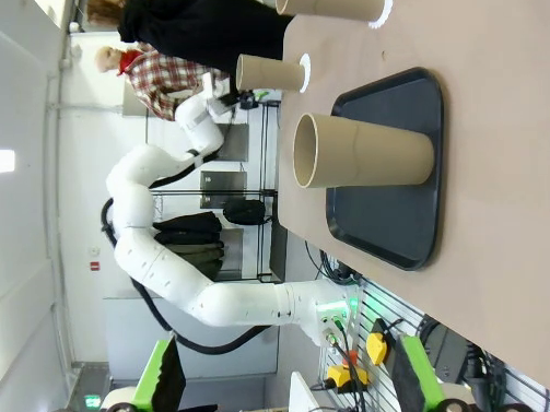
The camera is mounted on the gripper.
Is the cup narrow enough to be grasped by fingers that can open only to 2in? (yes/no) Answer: No
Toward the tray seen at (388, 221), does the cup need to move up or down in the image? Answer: down
